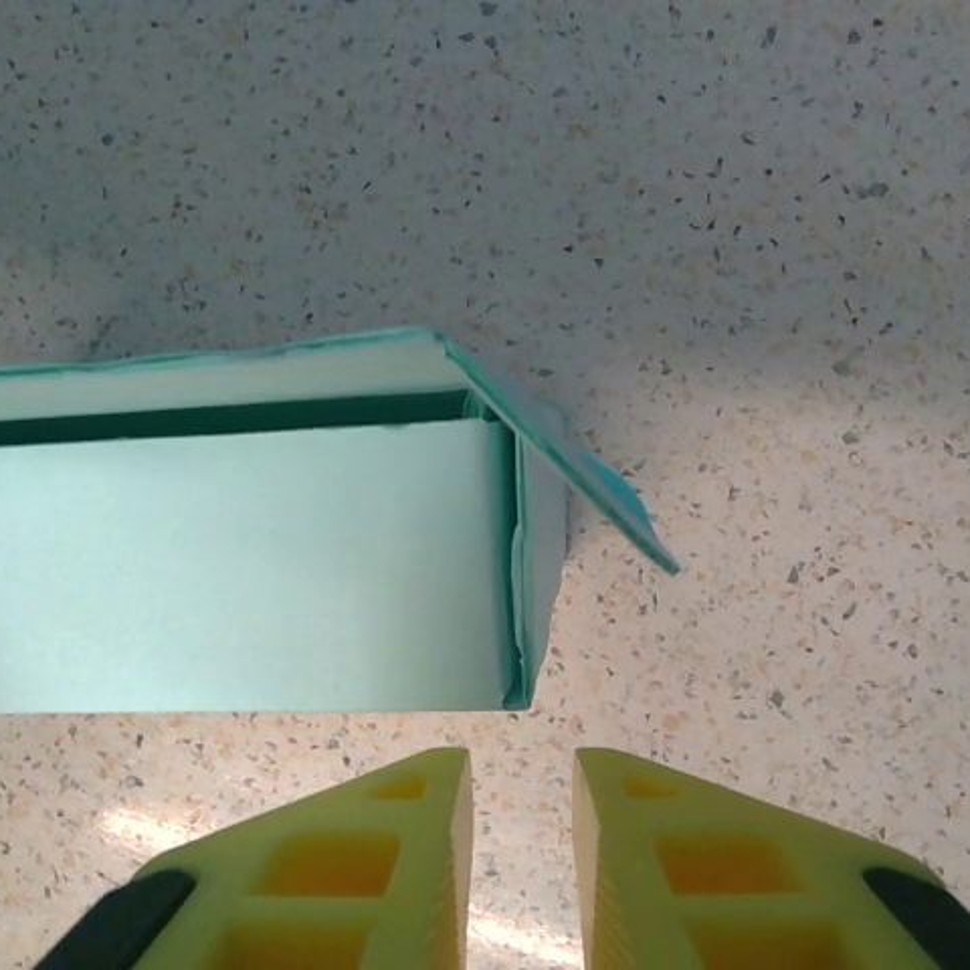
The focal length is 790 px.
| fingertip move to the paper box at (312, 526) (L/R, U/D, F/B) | Left 2.7 centimeters, then up 2.4 centimeters, then forward 2.0 centimeters |
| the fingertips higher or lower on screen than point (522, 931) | Higher |
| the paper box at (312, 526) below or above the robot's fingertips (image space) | Above |
